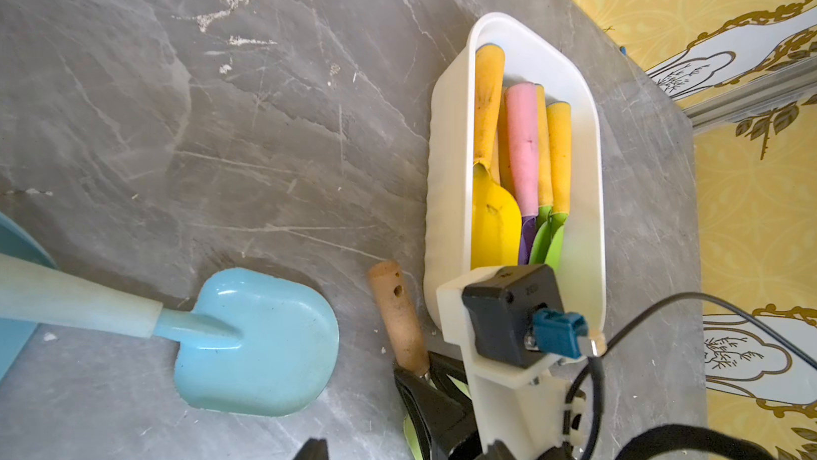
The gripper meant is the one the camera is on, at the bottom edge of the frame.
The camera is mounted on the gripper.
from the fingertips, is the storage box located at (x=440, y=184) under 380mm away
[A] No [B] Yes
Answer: B
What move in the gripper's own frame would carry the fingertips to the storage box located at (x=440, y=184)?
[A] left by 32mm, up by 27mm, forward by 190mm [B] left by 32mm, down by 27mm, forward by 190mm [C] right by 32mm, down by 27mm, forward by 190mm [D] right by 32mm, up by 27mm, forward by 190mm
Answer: D
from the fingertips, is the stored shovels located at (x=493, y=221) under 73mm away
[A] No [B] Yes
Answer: A
